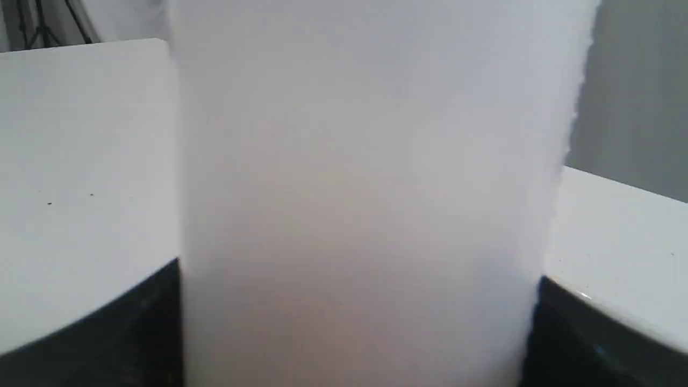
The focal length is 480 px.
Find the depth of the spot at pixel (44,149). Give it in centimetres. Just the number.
35.4
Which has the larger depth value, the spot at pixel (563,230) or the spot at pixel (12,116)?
spot at pixel (12,116)
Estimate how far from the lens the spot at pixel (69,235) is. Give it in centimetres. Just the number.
26.0
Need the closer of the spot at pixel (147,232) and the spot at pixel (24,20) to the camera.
spot at pixel (147,232)
